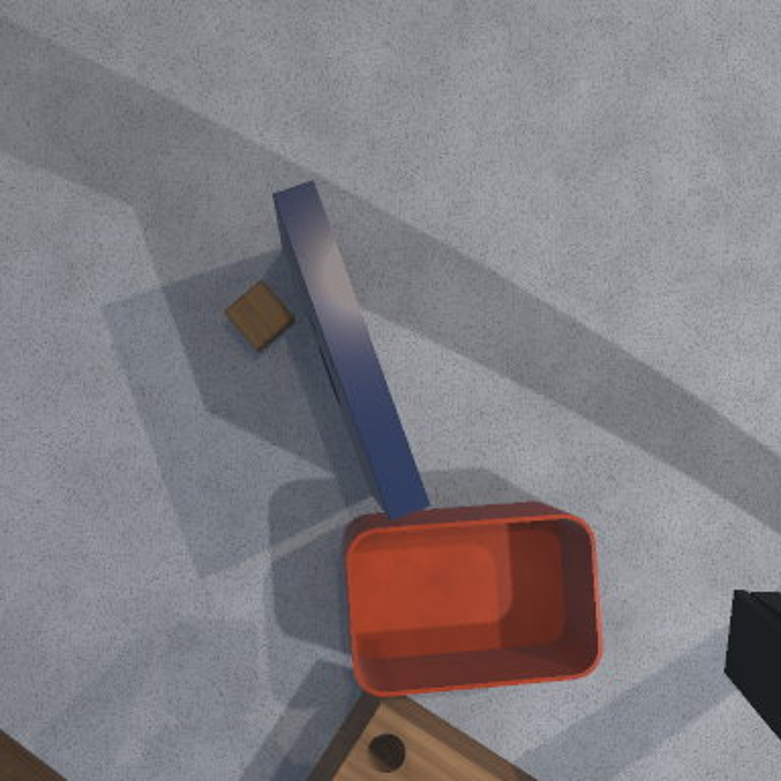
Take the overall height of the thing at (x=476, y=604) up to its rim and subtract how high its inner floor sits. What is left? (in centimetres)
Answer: 6.1
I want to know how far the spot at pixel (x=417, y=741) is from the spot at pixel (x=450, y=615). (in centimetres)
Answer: 8.8
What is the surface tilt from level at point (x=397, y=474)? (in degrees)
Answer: 0
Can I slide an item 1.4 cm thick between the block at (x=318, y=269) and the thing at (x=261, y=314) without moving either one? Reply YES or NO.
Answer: NO.
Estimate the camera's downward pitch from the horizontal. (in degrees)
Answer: 84
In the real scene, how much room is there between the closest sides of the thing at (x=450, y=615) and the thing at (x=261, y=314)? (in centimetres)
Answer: 13.6
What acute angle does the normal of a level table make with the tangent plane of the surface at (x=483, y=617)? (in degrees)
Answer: 90
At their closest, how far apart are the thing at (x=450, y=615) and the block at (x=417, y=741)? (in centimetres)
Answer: 0.9
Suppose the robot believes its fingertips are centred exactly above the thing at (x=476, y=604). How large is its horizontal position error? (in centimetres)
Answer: 13.4
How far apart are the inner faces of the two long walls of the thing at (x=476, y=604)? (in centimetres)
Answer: 9.9
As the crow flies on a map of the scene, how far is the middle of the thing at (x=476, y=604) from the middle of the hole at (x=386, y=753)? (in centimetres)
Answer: 11.2
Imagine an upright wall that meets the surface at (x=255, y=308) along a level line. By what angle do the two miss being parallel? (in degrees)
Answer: 90
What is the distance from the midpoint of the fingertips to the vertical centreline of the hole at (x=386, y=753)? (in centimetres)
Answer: 19.3
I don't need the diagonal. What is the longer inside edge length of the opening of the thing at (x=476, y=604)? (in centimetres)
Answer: 15.4
